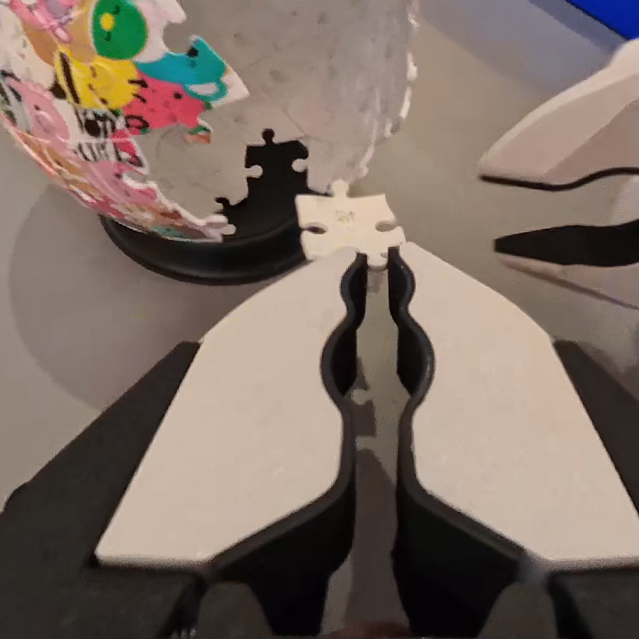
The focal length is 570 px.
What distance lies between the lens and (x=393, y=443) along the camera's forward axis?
184 mm

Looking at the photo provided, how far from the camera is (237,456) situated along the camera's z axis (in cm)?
7.7

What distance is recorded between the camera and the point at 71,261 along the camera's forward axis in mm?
209

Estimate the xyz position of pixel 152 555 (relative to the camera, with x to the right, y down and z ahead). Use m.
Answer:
(-0.018, 0.026, 0.067)

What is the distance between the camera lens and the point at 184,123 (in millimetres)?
127

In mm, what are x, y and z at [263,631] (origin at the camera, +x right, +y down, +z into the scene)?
(-5, 31, 58)

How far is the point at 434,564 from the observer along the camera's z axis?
74mm

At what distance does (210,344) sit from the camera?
9.7 centimetres

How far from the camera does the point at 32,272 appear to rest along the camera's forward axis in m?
0.20

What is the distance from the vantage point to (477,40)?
0.32 meters

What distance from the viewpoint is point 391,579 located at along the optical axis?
163 mm
